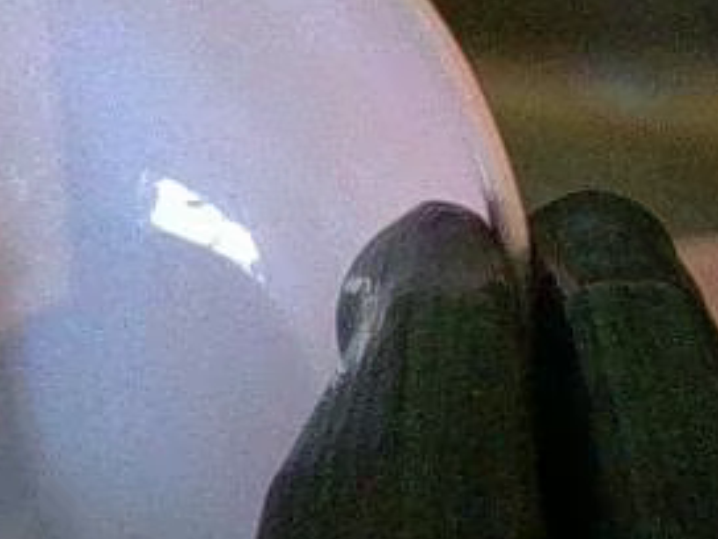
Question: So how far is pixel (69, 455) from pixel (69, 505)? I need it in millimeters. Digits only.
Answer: 6

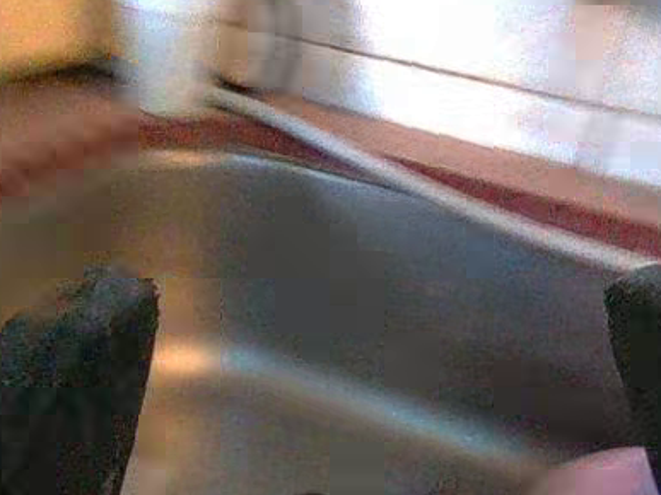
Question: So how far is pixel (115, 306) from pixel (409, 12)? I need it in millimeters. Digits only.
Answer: 357

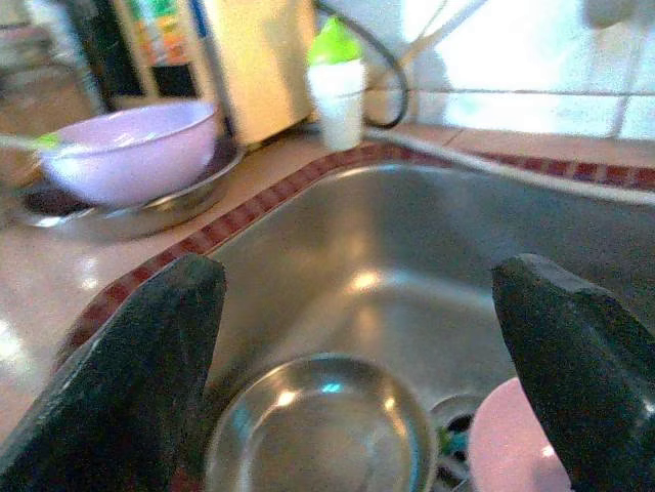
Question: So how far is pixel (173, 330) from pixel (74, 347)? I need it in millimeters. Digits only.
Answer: 184

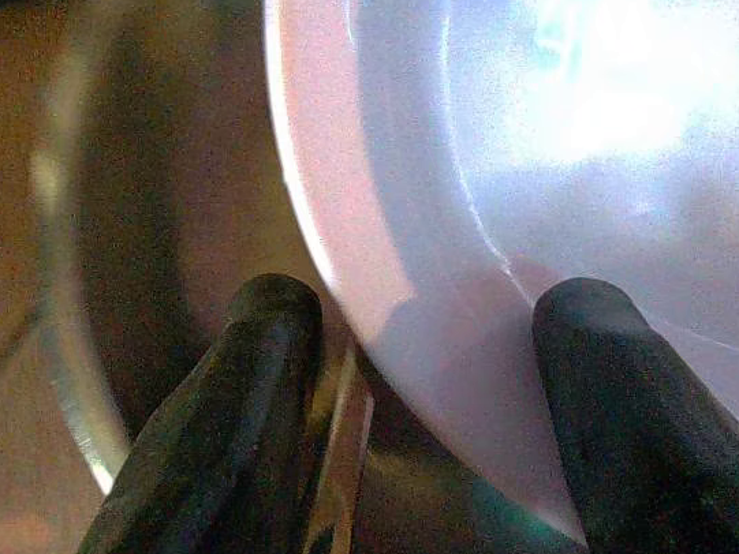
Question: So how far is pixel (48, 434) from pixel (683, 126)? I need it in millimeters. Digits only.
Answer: 138

